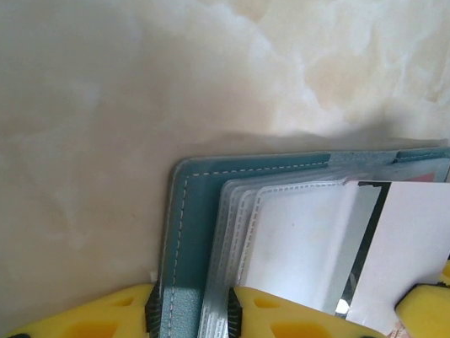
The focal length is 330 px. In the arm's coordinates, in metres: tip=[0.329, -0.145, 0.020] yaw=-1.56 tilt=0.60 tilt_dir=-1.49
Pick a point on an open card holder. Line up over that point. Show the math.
Open card holder: pixel (183, 228)
Where the gripper would land: (194, 301)
Offset right in the image ≈ -0.002 m
Offset up in the image ≈ 0.024 m
Image right, in the arm's axes = (cos(yaw), sin(yaw)) = (cos(-1.56), sin(-1.56)) = (0.011, -1.000)
Image up, in the arm's axes = (-sin(yaw), cos(yaw)) = (1.000, 0.011)
Move = offset right · image right + offset up · image up = -0.002 · (0.011, -1.000) + 0.024 · (1.000, 0.011) = (0.024, 0.002) m
Target = tip + move = (0.329, -0.145) + (0.024, 0.002) = (0.353, -0.143) m
Length of the move = √(0.024² + 0.002²) = 0.024 m
Lined up already (within 0.02 m)? 0.024 ≥ 0.02, so no
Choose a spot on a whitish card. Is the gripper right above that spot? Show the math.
Whitish card: pixel (420, 228)
Where the gripper would land: (194, 301)
Offset right in the image ≈ 0.081 m
Offset up in the image ≈ 0.008 m
Image right, in the arm's axes = (cos(yaw), sin(yaw)) = (cos(-1.56), sin(-1.56)) = (0.011, -1.000)
Image up, in the arm's axes = (-sin(yaw), cos(yaw)) = (1.000, 0.011)
Move = offset right · image right + offset up · image up = 0.081 · (0.011, -1.000) + 0.008 · (1.000, 0.011) = (0.009, -0.081) m
Target = tip + move = (0.329, -0.145) + (0.009, -0.081) = (0.338, -0.226) m
Length of the move = √(0.009² + (-0.081)²) = 0.081 m
Lined up (within 0.02 m)? 0.081 ≥ 0.02, so no
